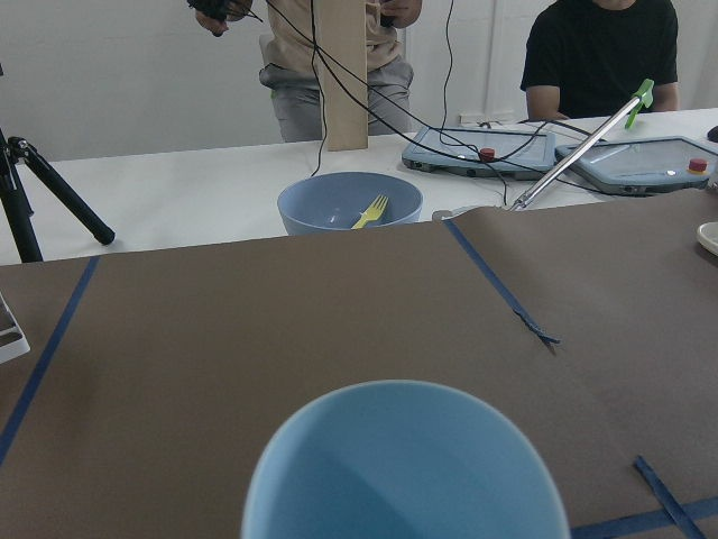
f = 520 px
Prompt: How far back from the lens is the point at column 266, row 160? A rough figure will do.
Response: 1124 mm

Prompt: Let me know the depth of the point at column 486, row 283. A rough figure will do.
Response: 506 mm

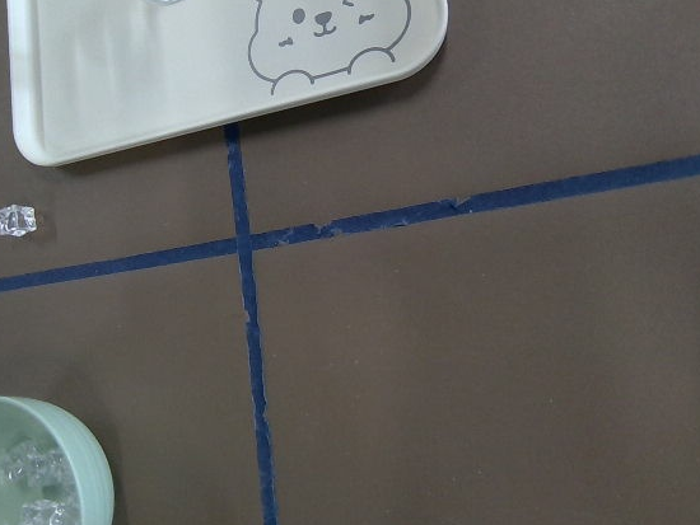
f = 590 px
Prompt: How far back from the lens is the point at column 57, row 244? A rough figure will do.
Response: 410 mm

Prompt: Let me know the depth of the point at column 180, row 94. A rough figure will do.
Response: 379 mm

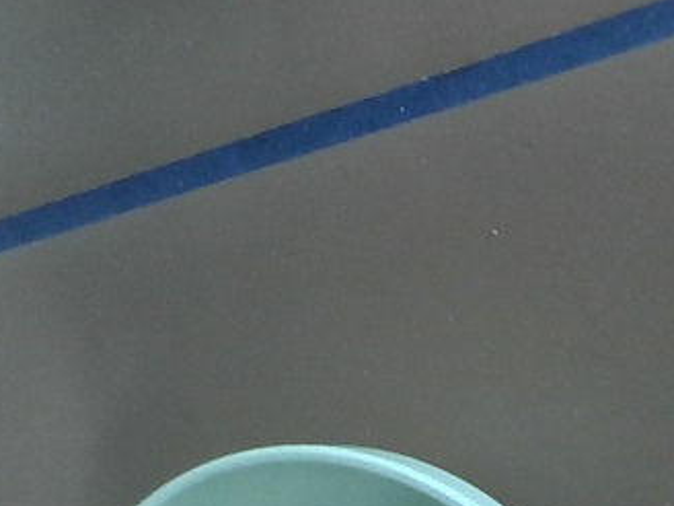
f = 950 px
Prompt: How far back from the lens is the point at column 416, row 64? A rough figure will do.
Response: 253 mm

Prompt: Let me know the depth of the point at column 54, row 225. A rough figure will do.
Response: 298 mm

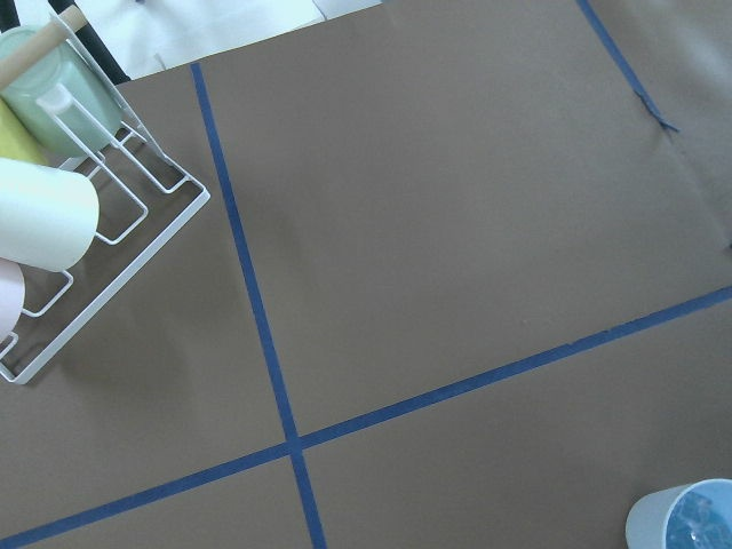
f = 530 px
Prompt: How far back from the lens is the point at column 232, row 68? A rough figure will do.
Response: 541 mm

Prompt: Let me know the depth of the point at column 602, row 358. A rough figure will do.
Response: 424 mm

